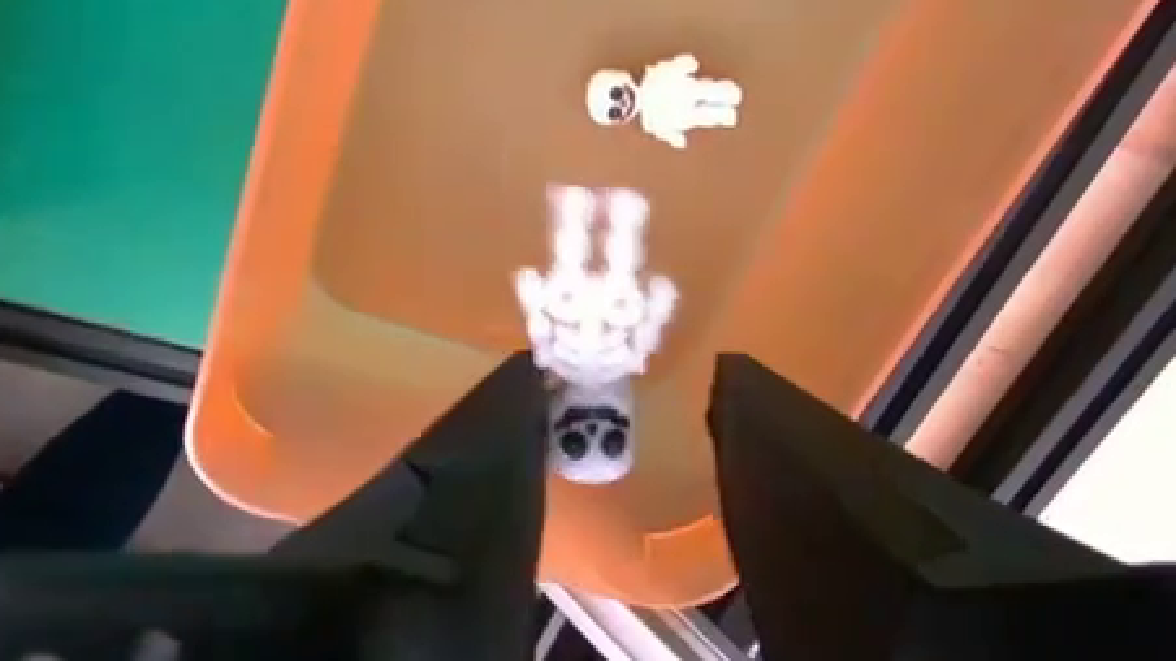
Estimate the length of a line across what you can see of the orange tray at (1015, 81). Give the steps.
Real span: about 12.6 cm
Opposite edges: (281, 36), (1005, 209)
Span in pixels = sqrt((1005 - 281)^2 + (209 - 36)^2) = 744 px
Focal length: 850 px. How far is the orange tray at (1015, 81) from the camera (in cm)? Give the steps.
Depth = focal length * real span / span in pixels = 850 * 12.6 / 744 = 14.4 cm
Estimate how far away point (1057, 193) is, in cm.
20.7
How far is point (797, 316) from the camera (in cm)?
20.3
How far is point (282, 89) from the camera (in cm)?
13.7
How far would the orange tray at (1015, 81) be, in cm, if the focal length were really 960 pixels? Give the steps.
Depth = focal length * real span / span in pixels = 960 * 12.6 / 744 = 16.3 cm
